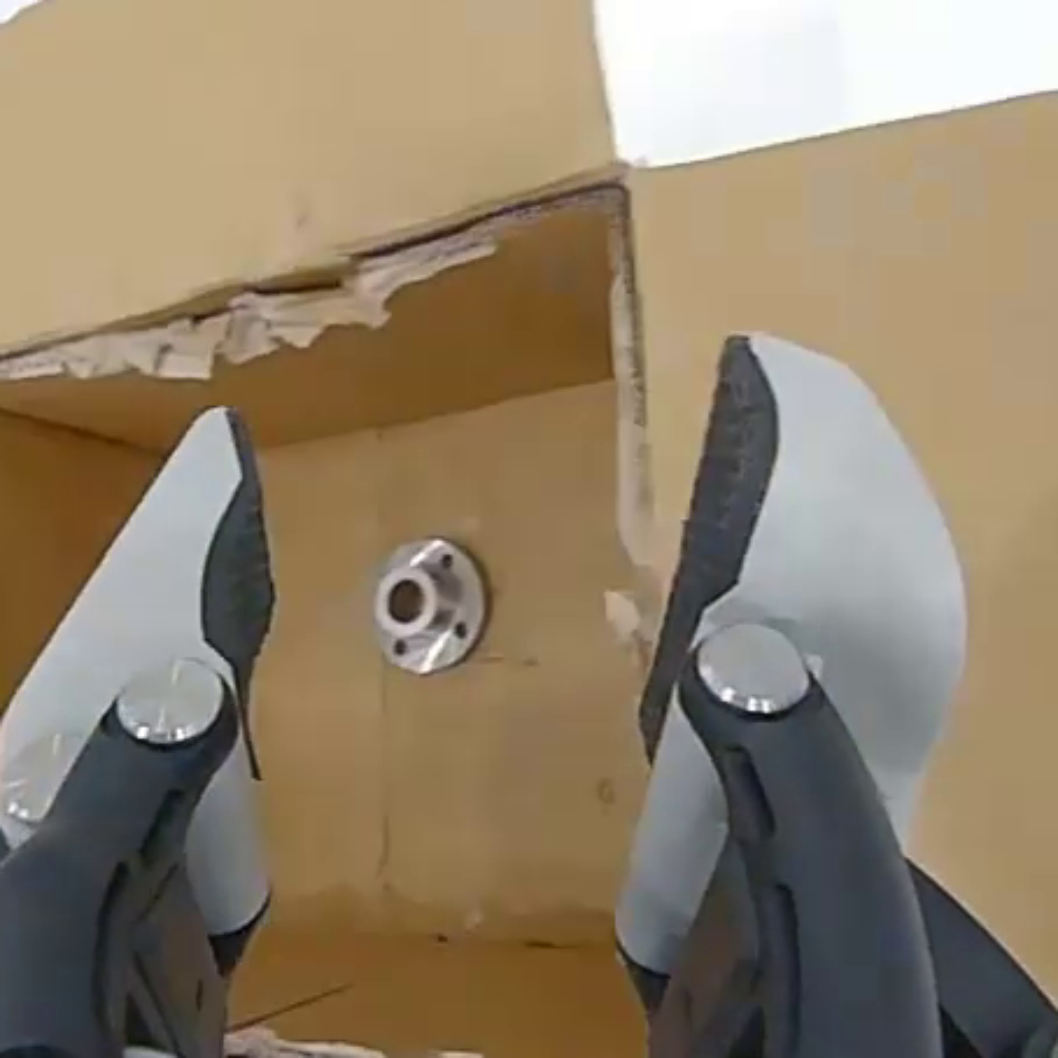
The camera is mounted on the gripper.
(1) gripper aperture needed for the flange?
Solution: 50 millimeters or so.
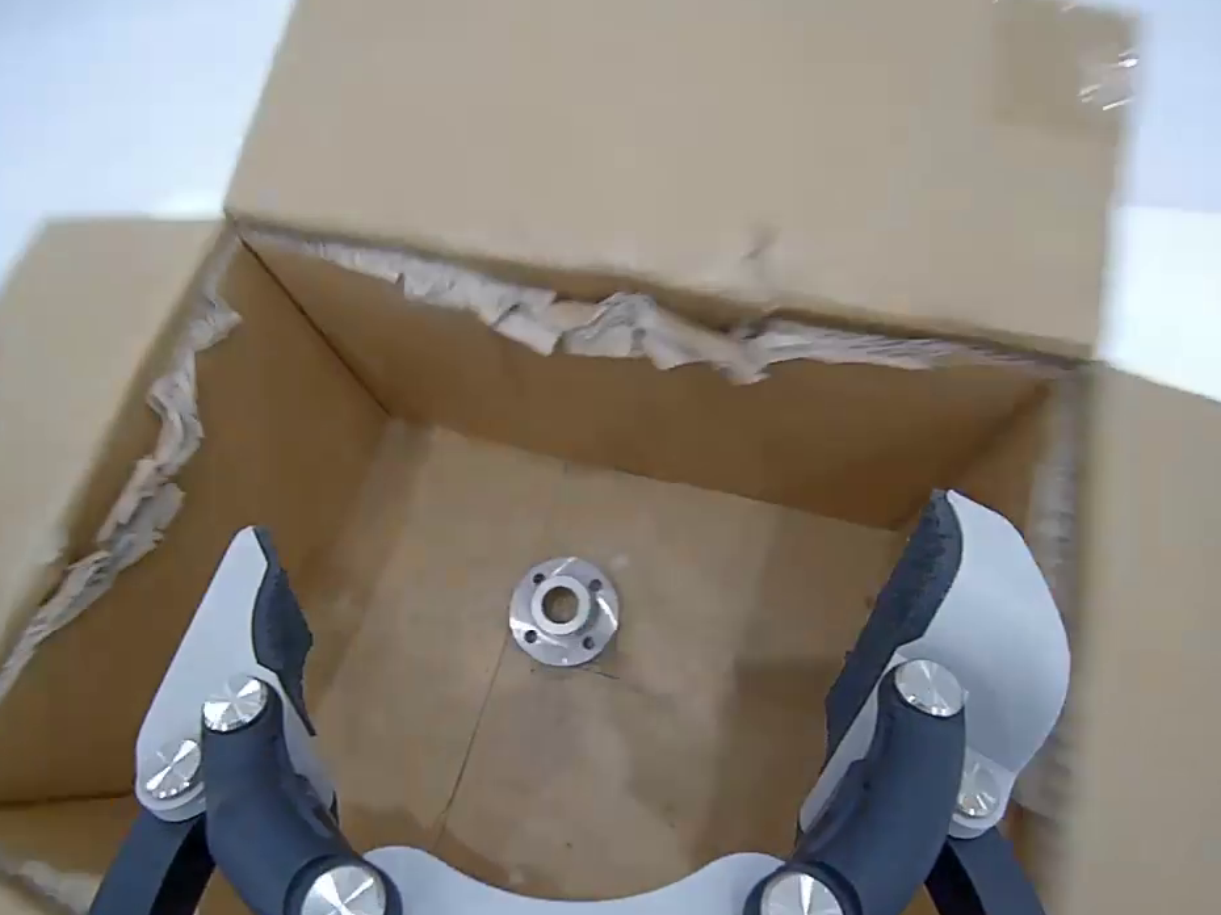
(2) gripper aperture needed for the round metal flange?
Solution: 56 millimeters or so.
